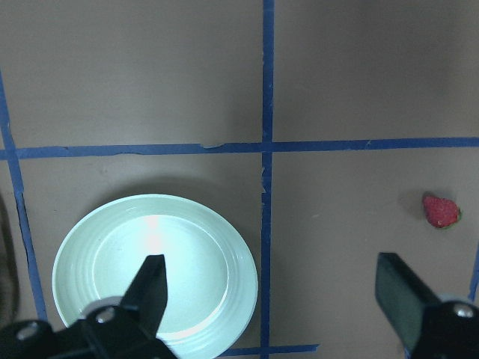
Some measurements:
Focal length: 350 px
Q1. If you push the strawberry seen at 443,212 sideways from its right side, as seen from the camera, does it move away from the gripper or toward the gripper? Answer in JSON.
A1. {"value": "toward the gripper"}

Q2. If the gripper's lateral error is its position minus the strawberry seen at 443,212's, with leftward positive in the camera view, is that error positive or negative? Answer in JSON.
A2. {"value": "positive"}

